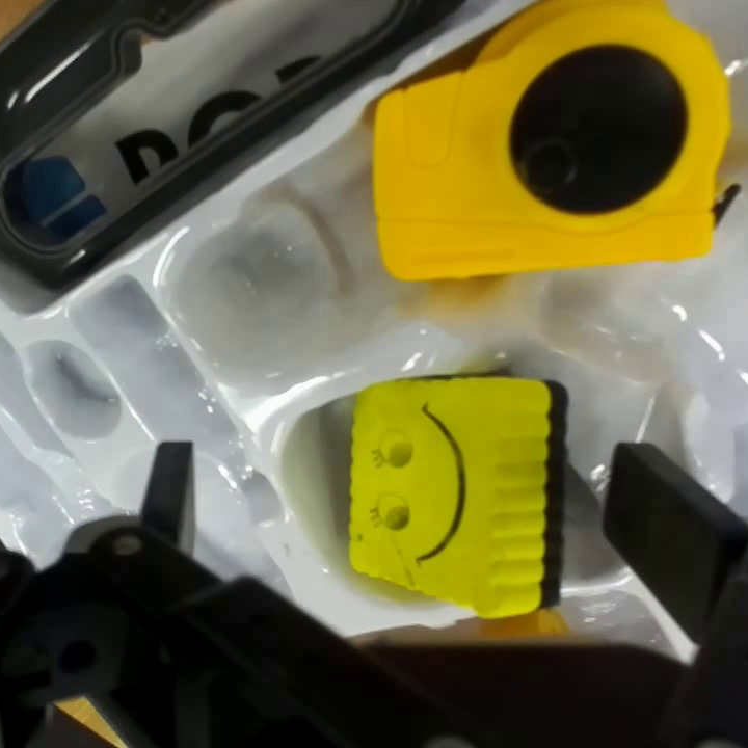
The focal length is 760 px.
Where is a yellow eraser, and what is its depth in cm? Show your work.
Pixel: (455, 492)
Endpoints: (452, 602), (461, 377)
Apparent size = sqrt((461 - 452)^2 + (602 - 377)^2) = 225 px
Actual size: about 4.7 cm
Depth = focal length * actual size / apparent size = 760 * 4.7 / 225 = 15.9 cm
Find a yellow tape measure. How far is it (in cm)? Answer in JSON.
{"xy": [554, 145], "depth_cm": 13.5}
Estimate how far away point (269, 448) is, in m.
0.180
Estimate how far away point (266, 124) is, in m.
0.153
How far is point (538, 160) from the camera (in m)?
0.137
